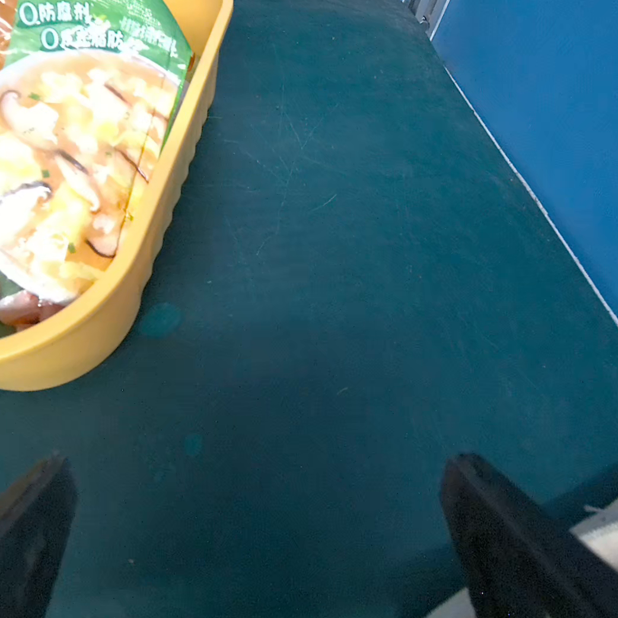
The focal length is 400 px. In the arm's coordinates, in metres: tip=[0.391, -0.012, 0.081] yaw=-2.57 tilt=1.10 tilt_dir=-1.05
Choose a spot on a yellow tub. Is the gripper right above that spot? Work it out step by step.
Yellow tub: pixel (51, 353)
Going straight down, the gripper lands at: (235, 516)
Error right in the picture ~ -0.062 m
Error up in the picture ~ 0.035 m
Picture right, in the arm's axes = (cos(yaw), sin(yaw)) = (cos(-2.57), sin(-2.57)) = (-0.841, -0.541)
Picture up, in the arm's axes = (-sin(yaw), cos(yaw)) = (0.541, -0.841)
Move = error right * picture right + error up * picture up = -0.062 * (-0.841, -0.541) + 0.035 * (0.541, -0.841) = (0.071, 0.004) m
Goal = tip + move = (0.391, -0.012) + (0.071, 0.004) = (0.462, -0.008) m
Length of the move = sqrt(0.071**2 + 0.004**2) = 0.071 m
Lined up (within 0.02 m)? 0.071 >= 0.02, so no
